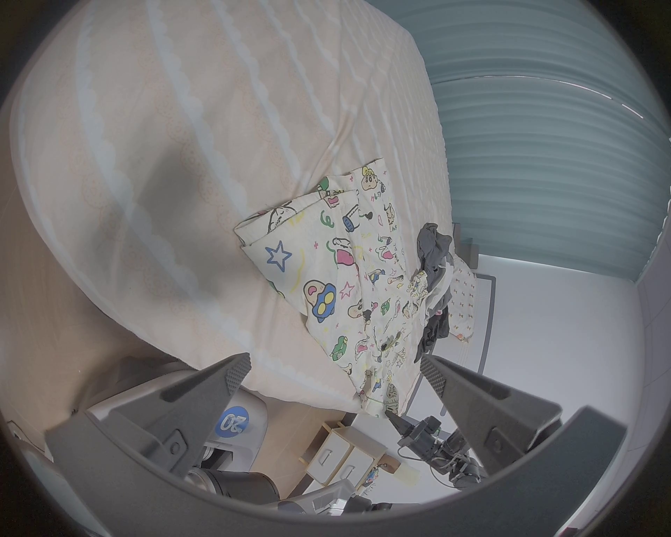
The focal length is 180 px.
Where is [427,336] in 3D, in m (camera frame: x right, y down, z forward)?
(0.488, 0.361, 0.862)

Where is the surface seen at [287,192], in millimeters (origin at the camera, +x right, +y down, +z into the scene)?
(-50, -80, 181)

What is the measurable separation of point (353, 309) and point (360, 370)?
18.1 centimetres

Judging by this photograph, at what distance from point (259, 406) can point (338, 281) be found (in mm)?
468

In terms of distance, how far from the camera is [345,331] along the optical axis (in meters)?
0.28

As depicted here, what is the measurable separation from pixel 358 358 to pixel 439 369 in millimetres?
308

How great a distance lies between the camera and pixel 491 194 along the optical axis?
3.791 ft

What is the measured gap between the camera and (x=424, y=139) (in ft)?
1.83

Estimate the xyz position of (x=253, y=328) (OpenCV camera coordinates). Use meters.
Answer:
(-0.084, 0.062, 0.173)

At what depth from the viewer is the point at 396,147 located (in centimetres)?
37.5

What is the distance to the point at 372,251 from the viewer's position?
0.33 meters

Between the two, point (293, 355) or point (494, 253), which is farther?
point (494, 253)

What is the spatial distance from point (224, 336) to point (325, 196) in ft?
0.60

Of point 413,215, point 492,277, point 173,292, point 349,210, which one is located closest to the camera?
point 173,292

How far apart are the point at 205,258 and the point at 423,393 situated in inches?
59.04

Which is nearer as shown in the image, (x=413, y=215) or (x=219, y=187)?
(x=219, y=187)

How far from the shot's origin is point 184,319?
12.4 centimetres

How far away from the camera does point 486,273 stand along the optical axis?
4.964ft

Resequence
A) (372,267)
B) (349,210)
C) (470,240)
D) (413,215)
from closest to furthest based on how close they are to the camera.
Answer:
(349,210), (372,267), (413,215), (470,240)

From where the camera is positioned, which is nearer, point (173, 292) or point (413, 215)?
point (173, 292)

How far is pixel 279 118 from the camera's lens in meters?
0.15

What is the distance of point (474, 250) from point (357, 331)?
78.71 inches

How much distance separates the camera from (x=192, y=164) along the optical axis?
0.353ft
